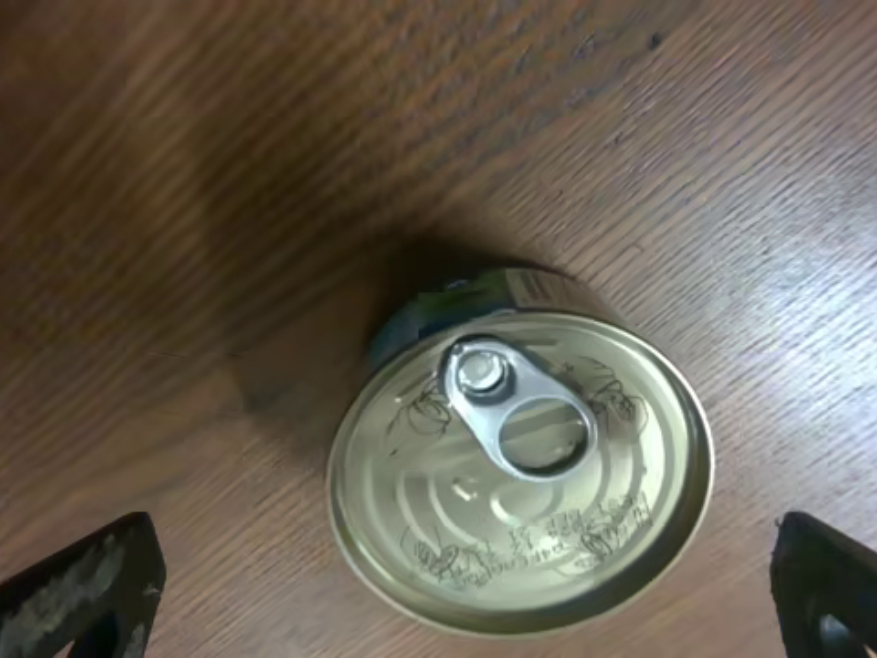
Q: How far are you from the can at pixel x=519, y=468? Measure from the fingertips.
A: 1.0 inches
